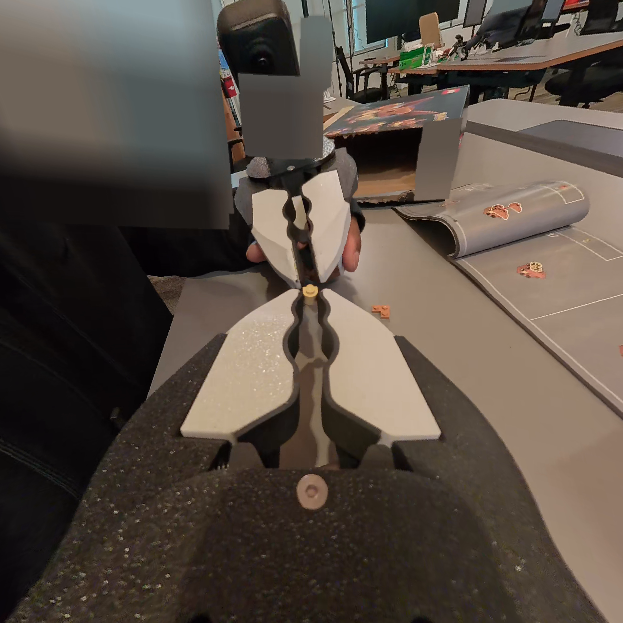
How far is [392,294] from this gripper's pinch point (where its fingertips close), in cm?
14.2

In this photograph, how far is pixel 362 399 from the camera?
72 millimetres

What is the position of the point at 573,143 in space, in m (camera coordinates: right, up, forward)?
(0.409, 0.262, 0.407)

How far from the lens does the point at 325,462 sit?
0.17 m

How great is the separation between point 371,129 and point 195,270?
1.142ft

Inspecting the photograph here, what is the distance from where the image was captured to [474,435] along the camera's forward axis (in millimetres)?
64

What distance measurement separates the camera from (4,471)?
0.423 feet

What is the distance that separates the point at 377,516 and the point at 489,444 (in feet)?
0.11

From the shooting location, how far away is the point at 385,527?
4.5 centimetres

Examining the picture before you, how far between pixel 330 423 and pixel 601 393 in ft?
0.63

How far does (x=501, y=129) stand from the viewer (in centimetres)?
51.7

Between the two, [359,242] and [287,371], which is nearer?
[287,371]

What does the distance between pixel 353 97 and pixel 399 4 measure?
2177 millimetres

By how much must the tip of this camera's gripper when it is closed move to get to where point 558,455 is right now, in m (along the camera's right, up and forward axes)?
(0.137, -0.089, 0.001)

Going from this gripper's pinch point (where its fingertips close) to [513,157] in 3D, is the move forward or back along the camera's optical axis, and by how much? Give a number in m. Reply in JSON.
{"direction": "forward", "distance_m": 0.275}

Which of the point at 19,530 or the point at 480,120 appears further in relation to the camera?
the point at 480,120

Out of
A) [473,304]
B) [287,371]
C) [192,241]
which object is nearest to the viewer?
[287,371]

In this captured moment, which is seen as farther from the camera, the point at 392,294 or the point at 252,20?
the point at 392,294

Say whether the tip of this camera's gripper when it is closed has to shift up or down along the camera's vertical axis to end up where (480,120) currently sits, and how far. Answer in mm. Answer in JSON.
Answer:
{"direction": "up", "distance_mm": 414}

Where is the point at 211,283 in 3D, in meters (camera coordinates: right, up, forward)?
(-0.132, 0.037, 0.345)

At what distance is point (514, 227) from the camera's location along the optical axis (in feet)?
0.82

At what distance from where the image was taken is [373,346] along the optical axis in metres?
0.09

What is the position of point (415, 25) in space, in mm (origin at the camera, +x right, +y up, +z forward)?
(1773, 4860, 4441)

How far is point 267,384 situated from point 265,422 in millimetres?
12

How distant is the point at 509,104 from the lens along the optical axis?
61.8cm

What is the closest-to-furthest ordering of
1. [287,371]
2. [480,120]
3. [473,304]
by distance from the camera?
[287,371], [473,304], [480,120]

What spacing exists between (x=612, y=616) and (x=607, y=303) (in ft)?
0.63
